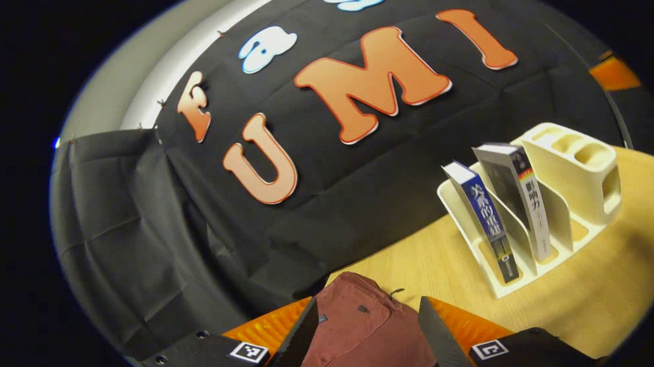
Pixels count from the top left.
Of the spot at (207, 317) and the blue book at (484, 220), the one with the larger depth is the spot at (207, 317).
The range from the camera to the spot at (337, 234) is 71.7 cm.
Comparing the spot at (371, 259) and the dark red schoolbag at (365, 350), the more distant object is the spot at (371, 259).
Looking through the camera, the spot at (517, 320) is about 15.1 cm away.
In camera coordinates, the spot at (242, 237) has a depth of 85.0 cm.
